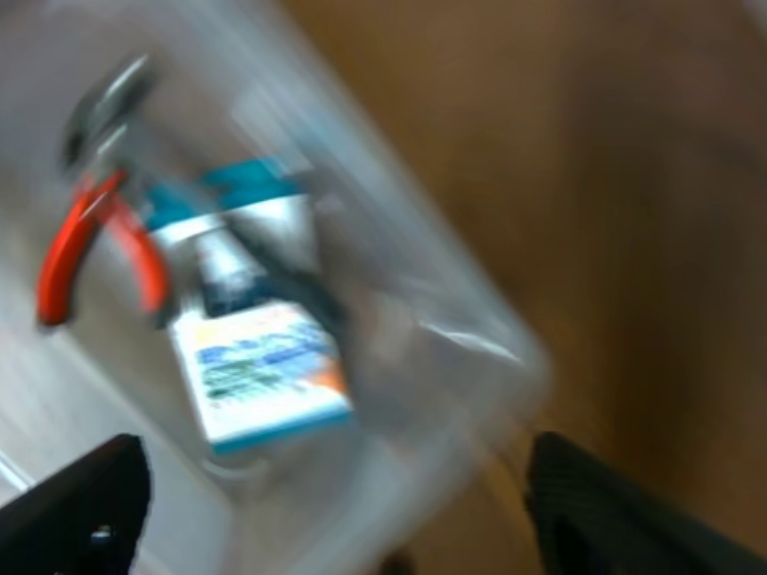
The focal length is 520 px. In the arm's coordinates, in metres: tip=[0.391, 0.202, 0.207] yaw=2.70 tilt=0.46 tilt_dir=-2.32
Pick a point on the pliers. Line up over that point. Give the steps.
Pliers: at (101, 208)
Going straight down, the gripper lands at: (279, 354)
Error right in the picture ~ -0.099 m
Error up in the picture ~ 0.079 m
Picture right, in the arm's axes = (cos(yaw), sin(yaw)) = (cos(2.70), sin(2.70)) = (-0.904, 0.427)
Picture up, in the arm's axes = (-sin(yaw), cos(yaw)) = (-0.427, -0.904)
Move = error right * picture right + error up * picture up = -0.099 * (-0.904, 0.427) + 0.079 * (-0.427, -0.904) = (0.056, -0.114) m
Goal = tip + move = (0.391, 0.202) + (0.056, -0.114) = (0.447, 0.088) m
Distance to move = sqrt(0.056**2 + (-0.114)**2) = 0.127 m
Lined up to begin with (within 0.02 m)? 0.127 >= 0.02, so no
